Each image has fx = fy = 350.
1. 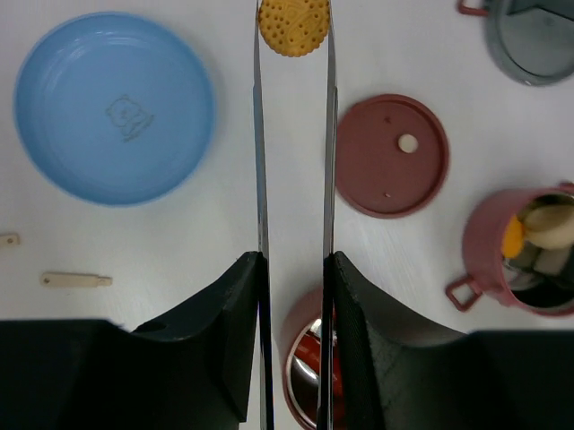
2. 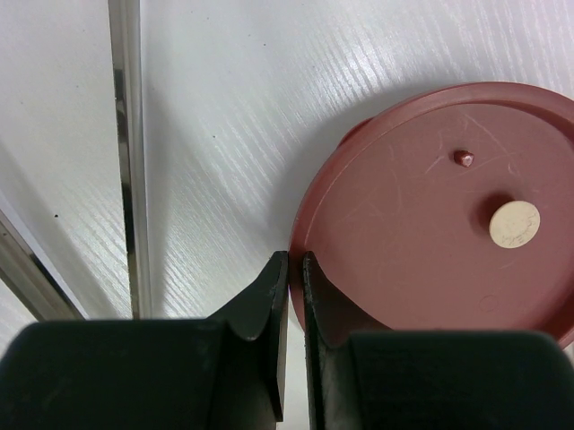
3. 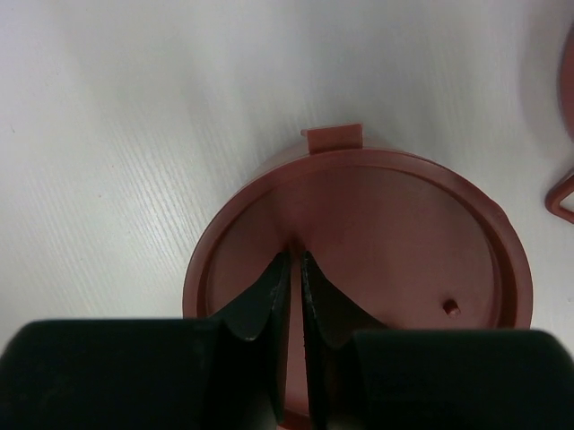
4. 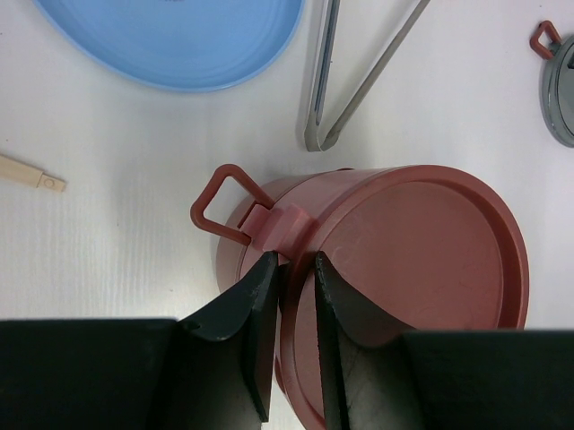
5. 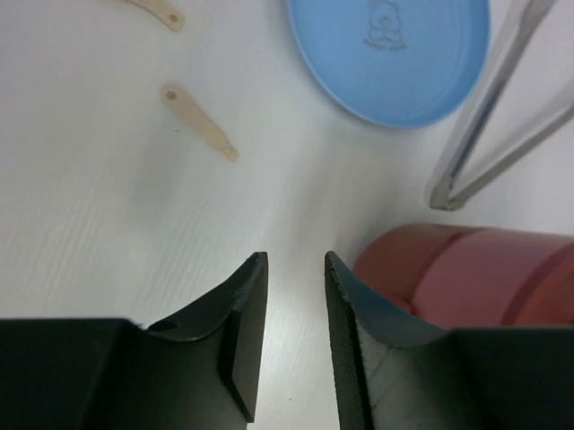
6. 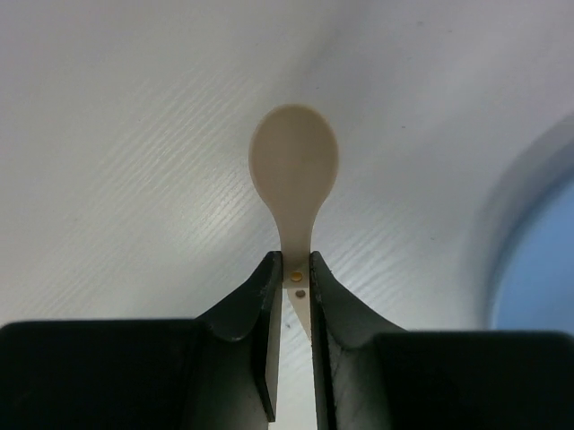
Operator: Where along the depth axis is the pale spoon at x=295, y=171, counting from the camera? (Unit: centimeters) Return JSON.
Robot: {"value_cm": 12.9}
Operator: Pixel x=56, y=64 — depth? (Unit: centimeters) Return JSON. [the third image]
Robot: {"value_cm": 21.0}
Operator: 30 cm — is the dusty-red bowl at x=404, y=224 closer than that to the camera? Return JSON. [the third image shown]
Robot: {"value": true}
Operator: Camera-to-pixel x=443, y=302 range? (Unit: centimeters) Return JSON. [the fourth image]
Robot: {"value_cm": 18.8}
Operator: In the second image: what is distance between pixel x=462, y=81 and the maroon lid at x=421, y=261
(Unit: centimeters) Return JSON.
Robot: {"value_cm": 7.8}
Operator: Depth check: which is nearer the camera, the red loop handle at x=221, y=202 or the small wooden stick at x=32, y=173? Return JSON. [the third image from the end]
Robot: {"value": "small wooden stick"}
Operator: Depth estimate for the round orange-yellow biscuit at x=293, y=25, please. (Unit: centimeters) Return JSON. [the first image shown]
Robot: {"value_cm": 22.7}
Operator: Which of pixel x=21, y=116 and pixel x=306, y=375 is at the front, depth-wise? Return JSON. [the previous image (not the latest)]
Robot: {"value": "pixel x=21, y=116"}
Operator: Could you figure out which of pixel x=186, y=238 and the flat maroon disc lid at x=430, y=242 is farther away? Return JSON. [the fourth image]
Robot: {"value": "pixel x=186, y=238"}
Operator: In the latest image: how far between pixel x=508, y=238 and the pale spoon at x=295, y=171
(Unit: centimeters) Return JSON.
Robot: {"value_cm": 14.1}
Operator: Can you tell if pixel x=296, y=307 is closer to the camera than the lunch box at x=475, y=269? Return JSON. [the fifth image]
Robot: {"value": false}
